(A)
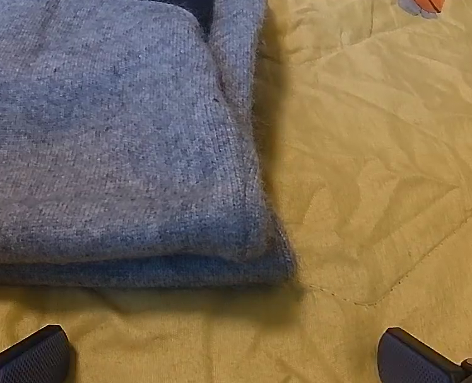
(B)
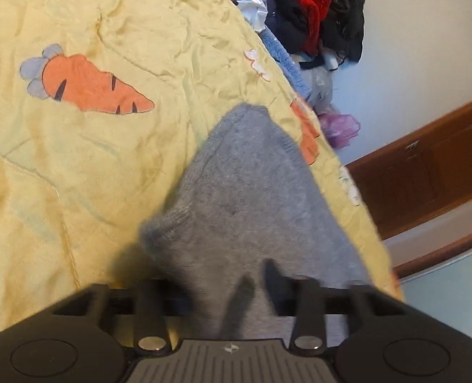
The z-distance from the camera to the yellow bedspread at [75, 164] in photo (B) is 12 cm.
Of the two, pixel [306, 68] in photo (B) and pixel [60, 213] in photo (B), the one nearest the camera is pixel [60, 213] in photo (B).
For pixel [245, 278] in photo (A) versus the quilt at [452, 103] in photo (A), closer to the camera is pixel [245, 278] in photo (A).
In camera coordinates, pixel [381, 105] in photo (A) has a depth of 23 cm.
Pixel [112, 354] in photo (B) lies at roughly 5 cm from the camera.
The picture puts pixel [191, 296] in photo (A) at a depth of 15 cm.
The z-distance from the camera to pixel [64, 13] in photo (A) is 23 cm.
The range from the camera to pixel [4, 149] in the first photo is 17 cm.
